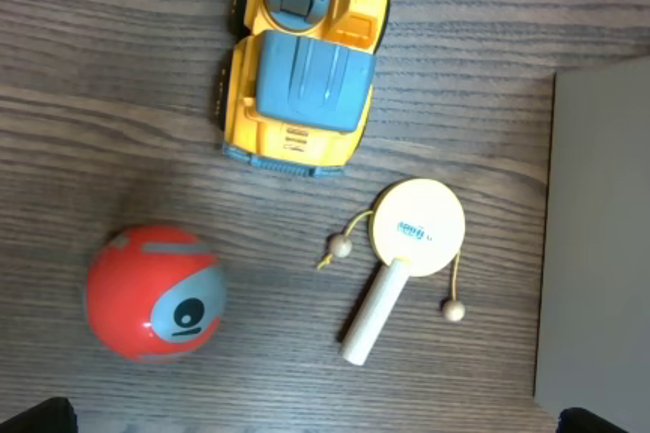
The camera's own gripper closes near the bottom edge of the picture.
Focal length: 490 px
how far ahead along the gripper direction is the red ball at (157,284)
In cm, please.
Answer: 9.0 cm.
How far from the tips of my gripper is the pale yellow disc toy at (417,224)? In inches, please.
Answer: 6.6 in.
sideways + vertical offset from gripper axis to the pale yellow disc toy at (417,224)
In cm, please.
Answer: Right: 5.1 cm; down: 2.5 cm.
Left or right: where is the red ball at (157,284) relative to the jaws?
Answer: Left.
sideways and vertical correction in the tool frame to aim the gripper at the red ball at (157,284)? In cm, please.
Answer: Left: 6.0 cm; down: 2.1 cm.
